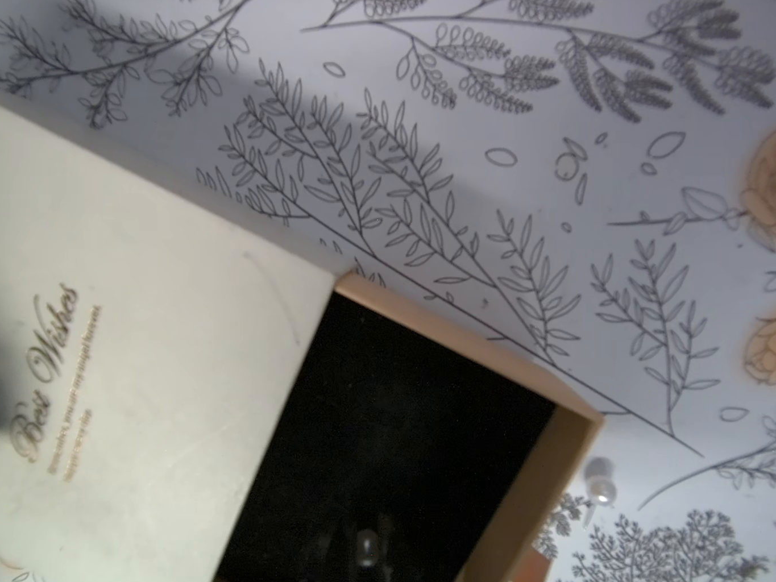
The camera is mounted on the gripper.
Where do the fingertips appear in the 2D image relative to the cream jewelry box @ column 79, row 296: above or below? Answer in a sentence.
In the 2D image, the fingertips are below the cream jewelry box @ column 79, row 296.
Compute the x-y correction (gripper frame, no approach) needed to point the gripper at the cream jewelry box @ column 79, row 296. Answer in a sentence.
It's 6 centimeters to the left and 6 centimeters up in the gripper's frame.
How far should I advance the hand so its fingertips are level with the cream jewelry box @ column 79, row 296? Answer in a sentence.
In the gripper's forward direction, the gap from the tips to the cream jewelry box @ column 79, row 296 measures 1 centimeter.
